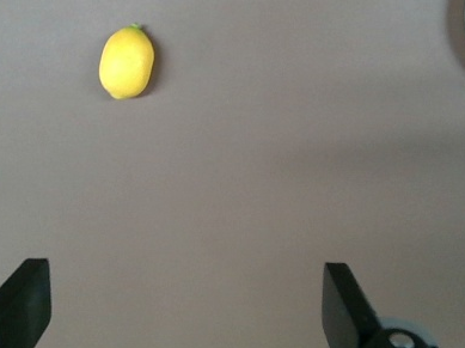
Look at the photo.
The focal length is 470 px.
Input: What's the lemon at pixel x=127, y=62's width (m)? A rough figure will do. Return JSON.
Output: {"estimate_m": 0.06}
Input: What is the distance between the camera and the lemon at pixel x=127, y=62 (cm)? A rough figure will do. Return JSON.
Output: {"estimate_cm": 54}
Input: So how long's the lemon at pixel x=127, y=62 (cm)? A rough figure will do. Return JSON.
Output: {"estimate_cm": 9}
